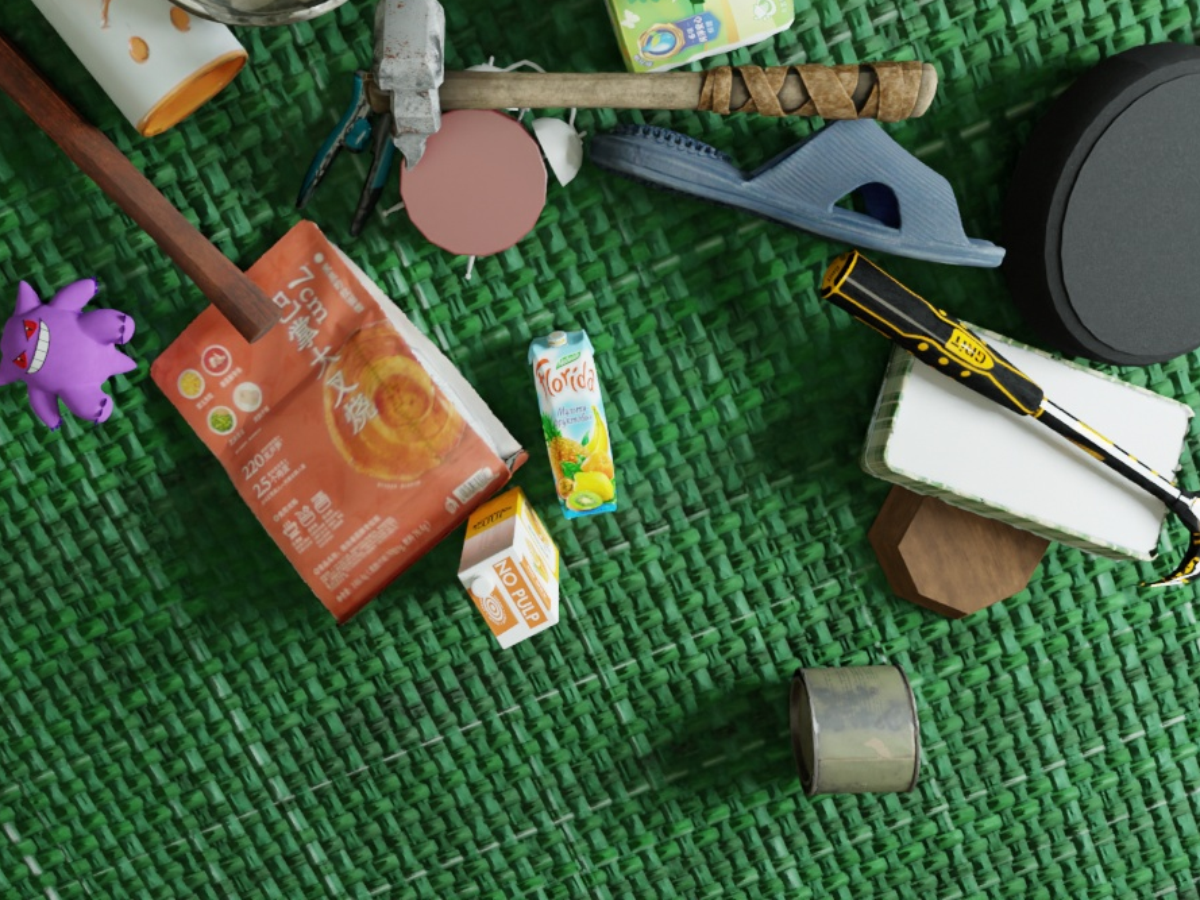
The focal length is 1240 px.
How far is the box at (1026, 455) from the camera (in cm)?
82.8
